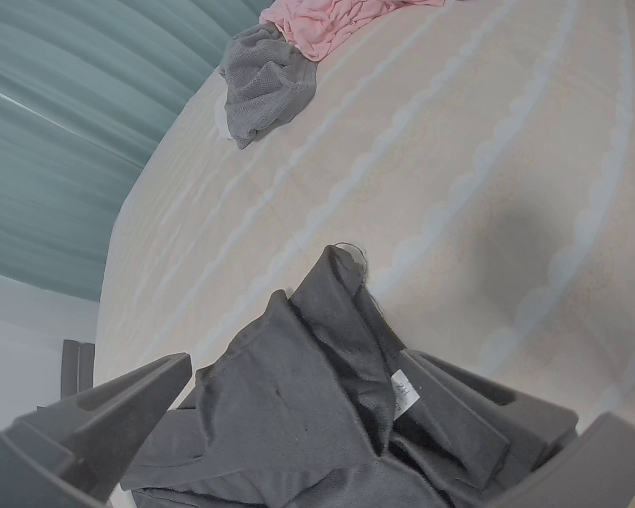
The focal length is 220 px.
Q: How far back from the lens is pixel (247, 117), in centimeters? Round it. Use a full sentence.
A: Seen from the camera, pixel (247, 117) lies at a depth of 27cm.
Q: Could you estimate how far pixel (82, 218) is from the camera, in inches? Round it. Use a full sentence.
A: The distance from the camera to pixel (82, 218) is 44in.
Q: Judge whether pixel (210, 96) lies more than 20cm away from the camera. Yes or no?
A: yes
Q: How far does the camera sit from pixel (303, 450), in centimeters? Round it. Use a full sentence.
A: In camera coordinates, pixel (303, 450) has a depth of 13cm.
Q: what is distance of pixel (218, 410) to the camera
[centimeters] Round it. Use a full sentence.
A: The distance from the camera to pixel (218, 410) is 18cm.
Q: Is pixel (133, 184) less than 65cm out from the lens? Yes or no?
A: no
